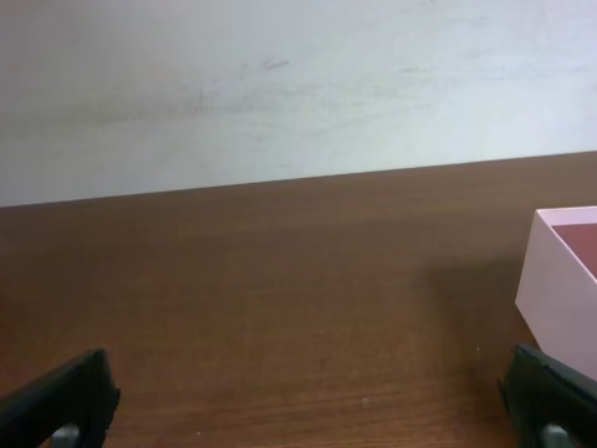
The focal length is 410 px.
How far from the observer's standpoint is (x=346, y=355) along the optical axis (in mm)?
316

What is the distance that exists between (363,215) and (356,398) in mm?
265

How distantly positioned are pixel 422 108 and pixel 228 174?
30.6 cm

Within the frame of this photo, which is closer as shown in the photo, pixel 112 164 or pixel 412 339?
pixel 412 339

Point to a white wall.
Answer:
(287, 87)

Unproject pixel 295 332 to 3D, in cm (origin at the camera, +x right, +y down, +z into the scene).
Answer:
(-0.2, 9.3, 34.4)

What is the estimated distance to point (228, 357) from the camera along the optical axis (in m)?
0.33

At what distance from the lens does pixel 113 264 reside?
1.545ft

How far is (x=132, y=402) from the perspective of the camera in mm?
301

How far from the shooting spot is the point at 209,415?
28.4cm

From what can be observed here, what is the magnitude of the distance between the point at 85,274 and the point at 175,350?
0.614 ft

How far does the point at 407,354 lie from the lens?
31.0 cm

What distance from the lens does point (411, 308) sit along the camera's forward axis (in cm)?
35.3

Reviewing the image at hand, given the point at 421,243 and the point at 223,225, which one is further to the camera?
the point at 223,225

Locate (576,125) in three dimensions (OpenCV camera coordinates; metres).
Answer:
(0.409, -0.146, 0.575)

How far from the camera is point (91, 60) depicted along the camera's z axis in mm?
552

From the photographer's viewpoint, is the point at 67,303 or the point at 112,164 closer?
the point at 67,303

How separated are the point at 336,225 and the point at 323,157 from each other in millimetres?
161
